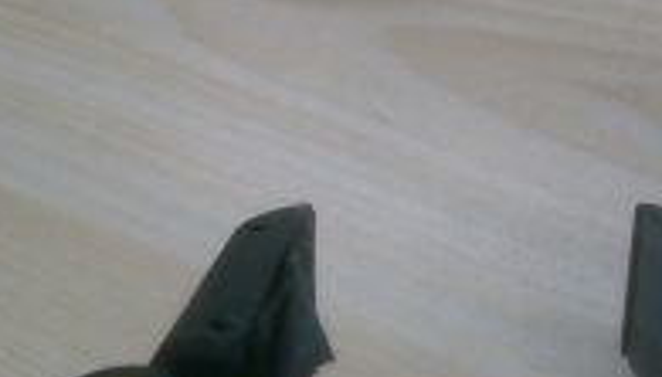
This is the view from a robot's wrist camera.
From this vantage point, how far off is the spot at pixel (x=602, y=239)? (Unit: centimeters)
14 cm

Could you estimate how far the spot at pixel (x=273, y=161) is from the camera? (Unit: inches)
7 in

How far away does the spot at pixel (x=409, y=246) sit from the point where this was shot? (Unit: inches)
6 in

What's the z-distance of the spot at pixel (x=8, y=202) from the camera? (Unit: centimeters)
19 cm

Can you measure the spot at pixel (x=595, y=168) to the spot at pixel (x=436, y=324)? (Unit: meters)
0.04 m

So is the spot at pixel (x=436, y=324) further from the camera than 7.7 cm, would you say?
yes

